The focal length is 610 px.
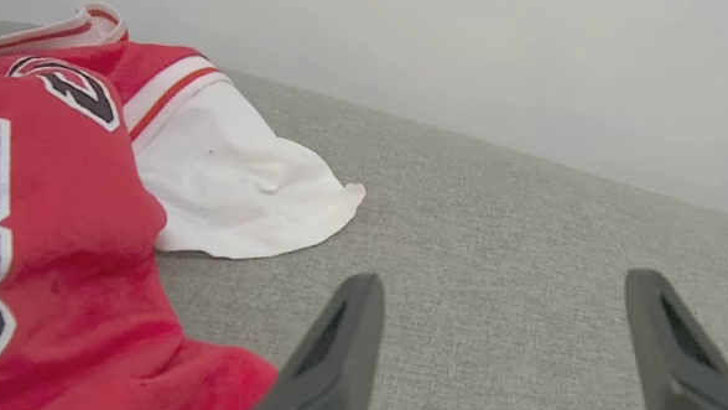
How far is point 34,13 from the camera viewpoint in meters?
0.610

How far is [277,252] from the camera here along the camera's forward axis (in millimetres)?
292

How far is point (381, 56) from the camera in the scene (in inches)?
22.55

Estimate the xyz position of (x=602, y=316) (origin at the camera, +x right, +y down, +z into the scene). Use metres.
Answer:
(0.116, 0.056, 0.287)

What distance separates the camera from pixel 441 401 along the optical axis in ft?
0.781

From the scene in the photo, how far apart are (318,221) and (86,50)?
0.408ft

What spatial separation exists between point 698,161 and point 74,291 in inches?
22.30

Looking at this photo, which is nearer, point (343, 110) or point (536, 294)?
point (536, 294)

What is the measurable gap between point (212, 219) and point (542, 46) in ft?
1.210

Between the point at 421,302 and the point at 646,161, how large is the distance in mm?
415

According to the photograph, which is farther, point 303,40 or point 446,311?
point 303,40

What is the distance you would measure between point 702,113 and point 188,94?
1.561 ft

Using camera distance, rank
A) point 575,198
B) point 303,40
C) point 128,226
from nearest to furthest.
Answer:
point 128,226, point 575,198, point 303,40

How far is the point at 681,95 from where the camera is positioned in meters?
0.539

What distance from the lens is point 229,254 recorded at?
28.3 cm

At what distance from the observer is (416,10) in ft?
1.777

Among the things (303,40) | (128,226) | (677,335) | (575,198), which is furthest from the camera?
(303,40)

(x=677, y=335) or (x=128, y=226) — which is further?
(x=128, y=226)

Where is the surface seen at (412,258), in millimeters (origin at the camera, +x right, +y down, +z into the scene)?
(24, 26, 302)

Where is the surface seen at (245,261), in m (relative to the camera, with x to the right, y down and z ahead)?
(-0.050, 0.025, 0.287)

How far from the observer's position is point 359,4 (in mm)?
549

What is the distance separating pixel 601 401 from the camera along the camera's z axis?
24.6 centimetres

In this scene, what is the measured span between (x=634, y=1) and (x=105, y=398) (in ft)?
1.628
